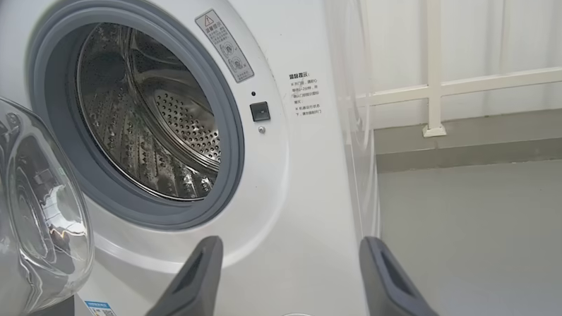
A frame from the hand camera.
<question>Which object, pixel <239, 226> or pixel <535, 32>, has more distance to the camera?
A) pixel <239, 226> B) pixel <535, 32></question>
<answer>B</answer>
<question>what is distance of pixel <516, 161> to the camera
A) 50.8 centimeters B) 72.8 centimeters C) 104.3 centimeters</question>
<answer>C</answer>
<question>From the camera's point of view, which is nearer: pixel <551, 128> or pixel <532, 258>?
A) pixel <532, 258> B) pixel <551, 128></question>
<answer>A</answer>
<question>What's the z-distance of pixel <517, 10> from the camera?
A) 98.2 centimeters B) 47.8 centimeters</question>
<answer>A</answer>
